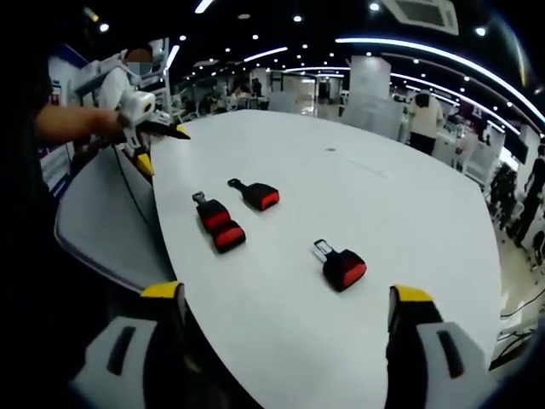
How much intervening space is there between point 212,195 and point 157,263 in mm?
209

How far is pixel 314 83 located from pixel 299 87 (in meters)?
0.544

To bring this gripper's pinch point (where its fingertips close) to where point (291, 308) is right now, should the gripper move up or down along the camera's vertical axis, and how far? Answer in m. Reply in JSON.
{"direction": "down", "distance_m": 0.063}

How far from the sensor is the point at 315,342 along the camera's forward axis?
16.3 centimetres

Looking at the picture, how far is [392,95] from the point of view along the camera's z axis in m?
3.779

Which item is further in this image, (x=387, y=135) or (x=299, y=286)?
(x=387, y=135)

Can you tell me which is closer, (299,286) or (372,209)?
(299,286)

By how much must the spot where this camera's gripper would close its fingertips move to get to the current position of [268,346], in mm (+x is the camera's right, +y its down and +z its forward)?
(-15, 95, 35)

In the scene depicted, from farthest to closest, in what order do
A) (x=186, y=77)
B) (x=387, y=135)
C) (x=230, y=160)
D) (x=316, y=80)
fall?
(x=316, y=80) > (x=186, y=77) > (x=387, y=135) > (x=230, y=160)

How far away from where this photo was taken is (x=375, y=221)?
323 mm

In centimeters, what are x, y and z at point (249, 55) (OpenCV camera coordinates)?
(-94.2, -504.0, 430.7)

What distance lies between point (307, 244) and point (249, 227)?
0.108 metres

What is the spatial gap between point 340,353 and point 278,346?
0.236 ft

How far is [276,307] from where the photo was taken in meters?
0.202

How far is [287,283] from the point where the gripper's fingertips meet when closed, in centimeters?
11.3

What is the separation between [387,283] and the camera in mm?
216

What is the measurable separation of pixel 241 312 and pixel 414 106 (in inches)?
122.64

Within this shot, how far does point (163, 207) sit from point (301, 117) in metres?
1.253

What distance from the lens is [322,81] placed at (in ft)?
15.317

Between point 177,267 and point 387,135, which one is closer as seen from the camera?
point 177,267

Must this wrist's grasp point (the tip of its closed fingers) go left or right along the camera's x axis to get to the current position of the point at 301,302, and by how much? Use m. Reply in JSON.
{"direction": "right", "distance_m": 0.025}

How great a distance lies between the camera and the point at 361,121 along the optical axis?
1242 mm

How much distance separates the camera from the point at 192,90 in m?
4.150

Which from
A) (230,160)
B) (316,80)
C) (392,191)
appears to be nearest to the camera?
(392,191)

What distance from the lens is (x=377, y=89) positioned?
3422 millimetres

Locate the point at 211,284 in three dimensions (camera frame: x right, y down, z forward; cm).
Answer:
(-9.4, 10.6, 22.5)

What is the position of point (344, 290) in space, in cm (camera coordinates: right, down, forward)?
(9.0, 11.2, 21.6)
